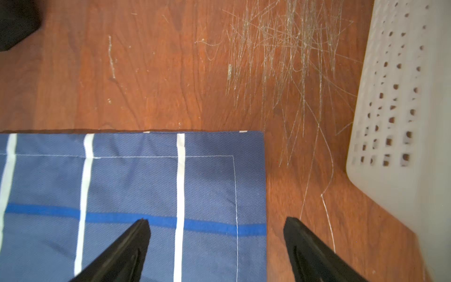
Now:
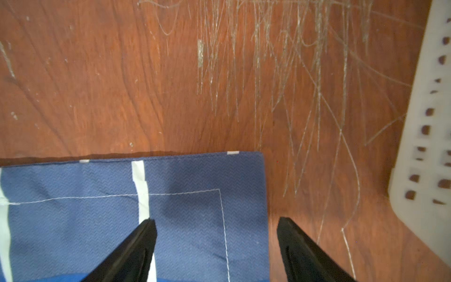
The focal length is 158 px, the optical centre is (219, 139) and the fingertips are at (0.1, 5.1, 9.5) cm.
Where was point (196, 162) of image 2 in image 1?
[219, 136]
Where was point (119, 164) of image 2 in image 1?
[169, 135]
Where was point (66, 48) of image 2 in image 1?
[149, 64]
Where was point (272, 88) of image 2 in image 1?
[273, 95]
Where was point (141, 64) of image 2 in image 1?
[192, 76]
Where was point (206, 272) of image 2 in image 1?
[221, 213]
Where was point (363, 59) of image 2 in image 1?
[332, 81]
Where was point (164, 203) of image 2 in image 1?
[195, 162]
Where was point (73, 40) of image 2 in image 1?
[153, 59]
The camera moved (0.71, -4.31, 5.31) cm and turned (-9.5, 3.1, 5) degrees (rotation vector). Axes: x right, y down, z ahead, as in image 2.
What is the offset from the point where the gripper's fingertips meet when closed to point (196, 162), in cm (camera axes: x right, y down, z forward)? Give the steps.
Same point in image 1: (219, 136)
Lens distortion: small
Corrected for the turn = (219, 136) rotated by (9.5, -3.1, -5) degrees = (209, 110)
Disparity in y = 110 - 162 = -52 px
Pixels from centre = 110 - 139 = -29 px
Depth = (focal length · move down - pixels from centre · move ahead) / disparity = (158 · (-4.31) - (-29) · 5.31) / (-52) = (-680.98 - (-153.99)) / (-52) = -526.99 / (-52) = 10.1 cm
Right of the camera = (x - centre x) · depth / focal length = (196 - 219) · 10.1 / 158 = -1.5 cm
Down from the camera = (y - centre y) · depth / focal length = (162 - 139) · 10.1 / 158 = 1.5 cm
Offset = (right, down, depth) - fingertips = (-1.5, 1.5, 10.1) - (0.1, 5.1, 9.5) = (-1.6, -3.6, 0.6) cm
Between the fingers? no
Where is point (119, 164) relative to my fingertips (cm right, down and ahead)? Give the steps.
Same point in image 1: (169, 135)
Lens distortion: small
Corrected for the turn = (169, 135) rotated by (9.5, -3.1, -5) degrees = (157, 113)
Disparity in y = 113 - 164 = -51 px
Pixels from centre = 113 - 139 = -26 px
Depth = (focal length · move down - pixels from centre · move ahead) / disparity = (158 · (-4.31) - (-26) · 5.31) / (-51) = (-680.98 - (-138.06)) / (-51) = -542.92 / (-51) = 10.6 cm
Right of the camera = (x - centre x) · depth / focal length = (119 - 219) · 10.6 / 158 = -6.7 cm
Down from the camera = (y - centre y) · depth / focal length = (164 - 139) · 10.6 / 158 = 1.7 cm
Offset = (right, down, depth) - fingertips = (-6.7, 1.7, 10.6) - (0.1, 5.1, 9.5) = (-6.8, -3.4, 1.1) cm
Between the fingers? no
